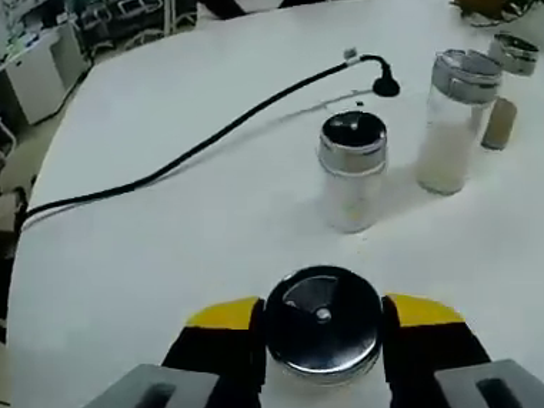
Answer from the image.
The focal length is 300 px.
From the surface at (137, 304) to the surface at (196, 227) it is 87 mm.
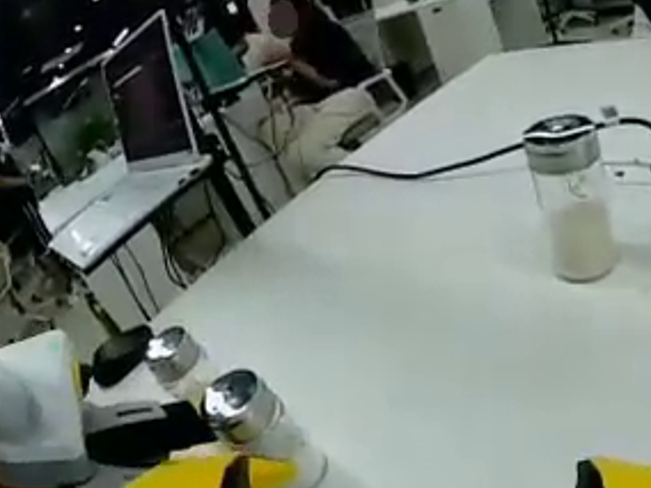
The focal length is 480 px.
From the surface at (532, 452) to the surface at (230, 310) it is 391 mm.
